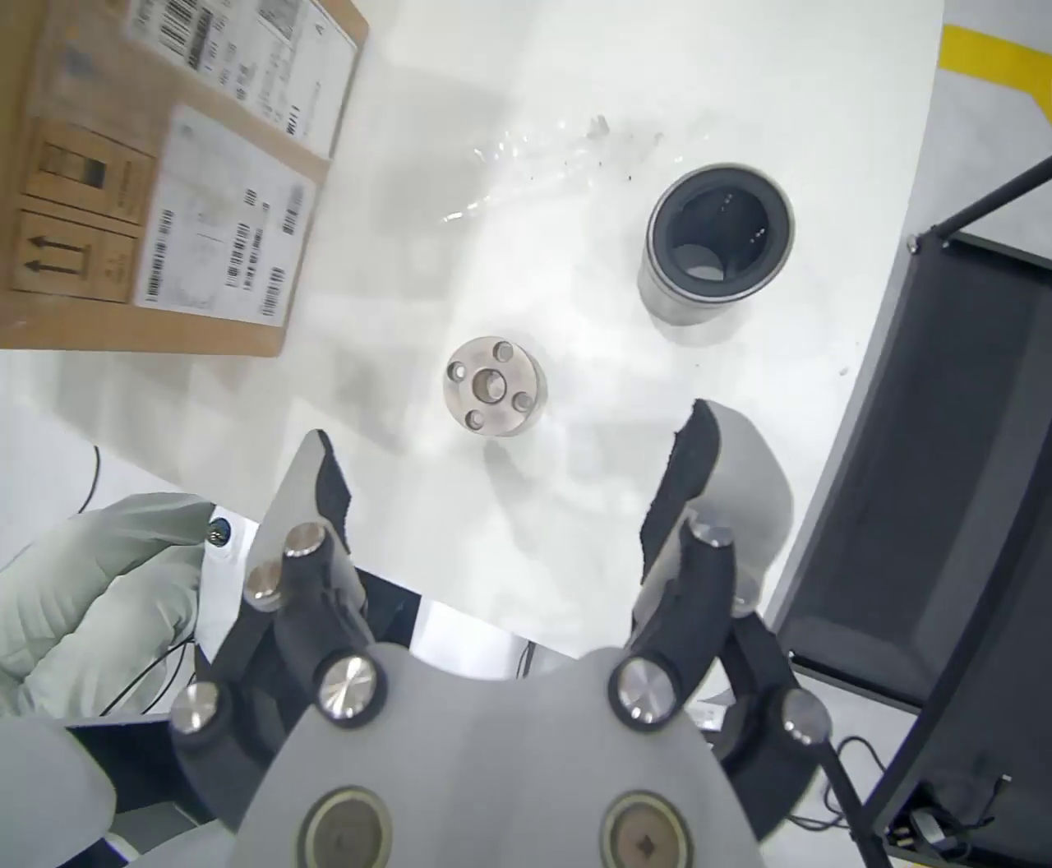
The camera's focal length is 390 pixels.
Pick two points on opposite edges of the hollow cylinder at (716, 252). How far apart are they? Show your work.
Physical size ~ 5.1 cm
Opposite edges: (675, 182), (743, 298)
Size in pixels = sqrt((743 - 675)**2 + (298 - 182)**2) = 134 px
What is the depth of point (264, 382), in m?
0.293
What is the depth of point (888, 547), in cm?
64.4
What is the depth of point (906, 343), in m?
0.625
